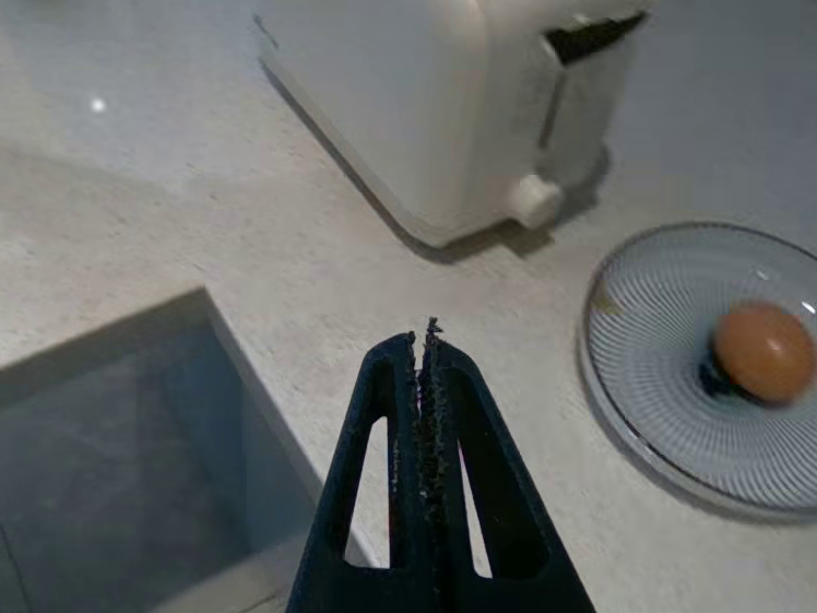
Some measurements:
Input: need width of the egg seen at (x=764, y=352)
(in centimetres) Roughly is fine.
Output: 6 cm
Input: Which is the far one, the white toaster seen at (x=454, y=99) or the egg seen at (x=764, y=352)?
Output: the egg
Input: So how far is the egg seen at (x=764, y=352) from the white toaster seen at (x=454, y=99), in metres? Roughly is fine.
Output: 0.20 m
